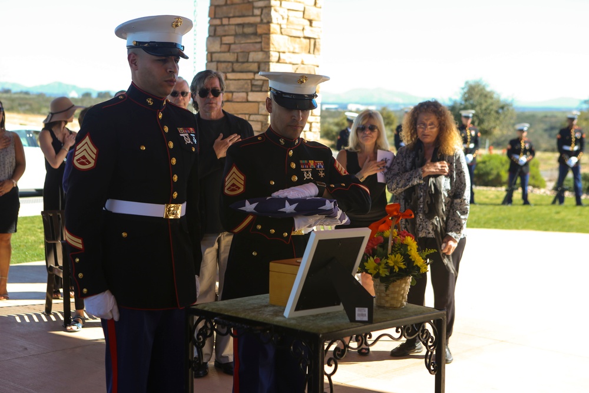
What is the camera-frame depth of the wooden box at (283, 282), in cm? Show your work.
Edge pixels: (287, 259), (273, 305)
Physical size across the line of sight ~ 20.8 cm
Size in pixels = sqrt((287 - 273)**2 + (305 - 259)**2) = 48 px
Focal length ~ 720 px
Depth = focal length * physical size / size in pixels = 720 * 20.8 / 48 = 312.0 cm
